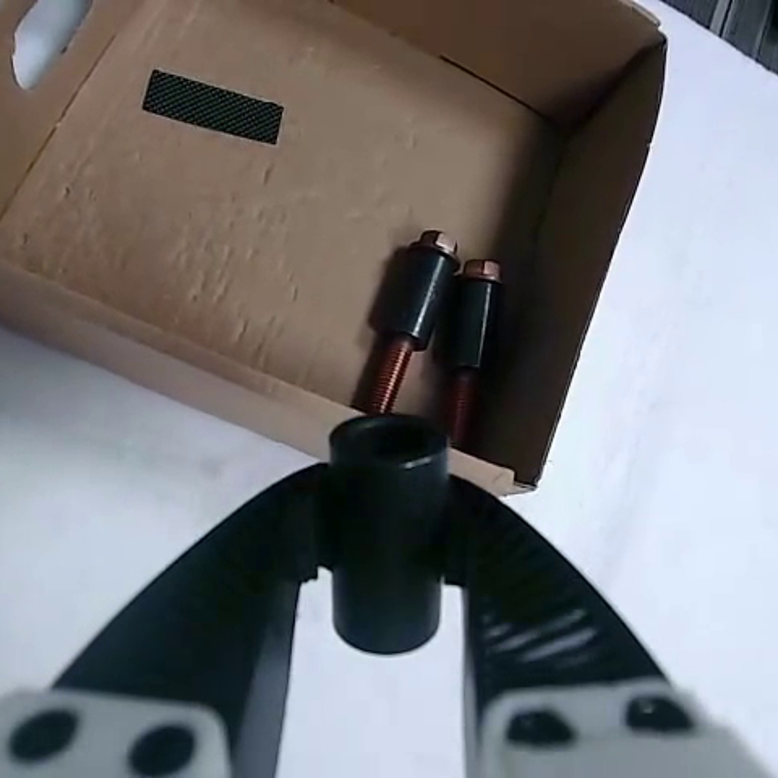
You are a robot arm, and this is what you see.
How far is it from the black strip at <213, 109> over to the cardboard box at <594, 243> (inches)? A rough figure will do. 6 inches
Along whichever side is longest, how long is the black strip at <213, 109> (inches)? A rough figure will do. 2 inches
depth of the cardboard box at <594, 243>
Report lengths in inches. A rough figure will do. 10 inches
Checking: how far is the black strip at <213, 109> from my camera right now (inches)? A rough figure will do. 11 inches
